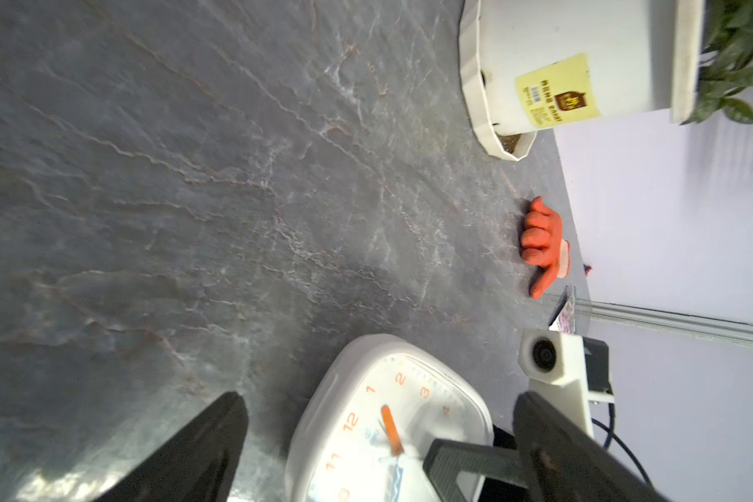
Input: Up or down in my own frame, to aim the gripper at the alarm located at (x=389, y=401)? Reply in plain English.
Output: You'd move down.
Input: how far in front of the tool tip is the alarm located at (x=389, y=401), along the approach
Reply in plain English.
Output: That'd be 4.2 cm.
